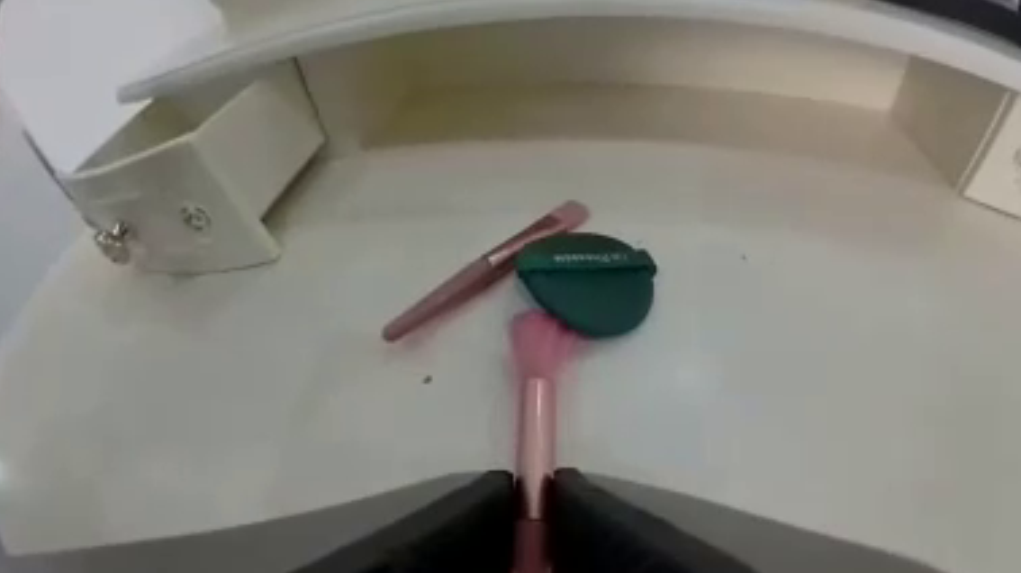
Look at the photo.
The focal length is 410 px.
1. Wider than 0.062 metres? I mean the round green compact near (587, 282).
no
